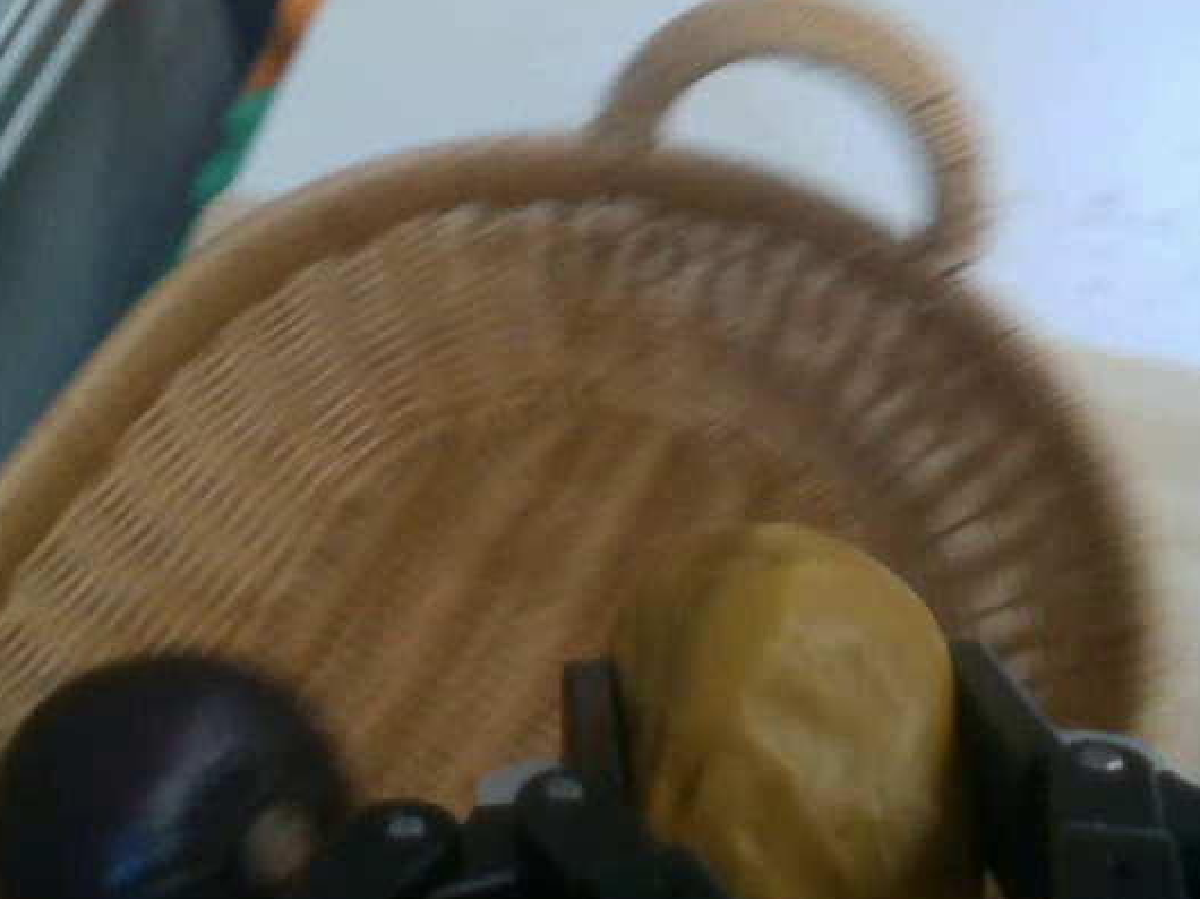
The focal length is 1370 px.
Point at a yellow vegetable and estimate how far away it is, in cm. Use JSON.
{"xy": [786, 669], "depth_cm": 15.7}
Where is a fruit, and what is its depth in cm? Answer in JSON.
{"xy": [161, 793], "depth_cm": 27.8}
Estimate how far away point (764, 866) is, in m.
0.149
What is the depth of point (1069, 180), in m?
0.472
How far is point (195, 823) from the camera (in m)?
0.277
